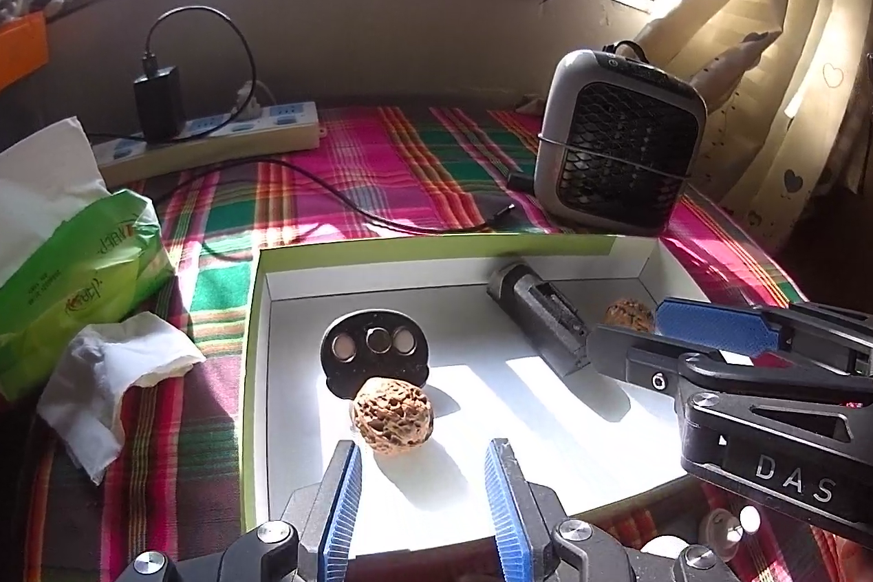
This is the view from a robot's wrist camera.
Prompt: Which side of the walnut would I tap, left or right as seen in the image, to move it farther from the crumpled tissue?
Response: Left

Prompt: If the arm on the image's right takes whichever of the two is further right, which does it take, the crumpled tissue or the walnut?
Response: The walnut

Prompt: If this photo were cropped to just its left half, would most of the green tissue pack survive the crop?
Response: Yes

